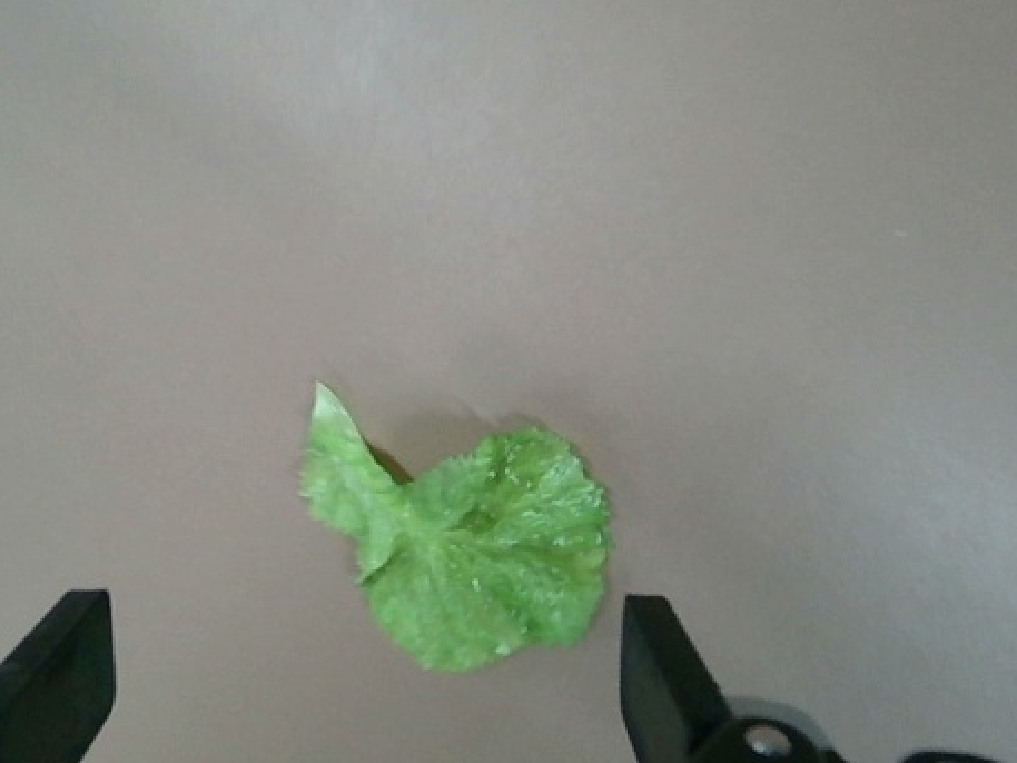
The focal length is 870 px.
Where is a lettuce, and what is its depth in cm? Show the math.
Pixel: (463, 541)
Edges: (309, 513), (604, 572)
Span in pixels = sqrt((604 - 309)^2 + (572 - 513)^2) = 301 px
Real span: about 14.7 cm
Depth = focal length * real span / span in pixels = 870 * 14.7 / 301 = 42.5 cm
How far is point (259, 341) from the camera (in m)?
0.43
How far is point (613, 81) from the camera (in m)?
0.40
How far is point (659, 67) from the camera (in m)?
0.39
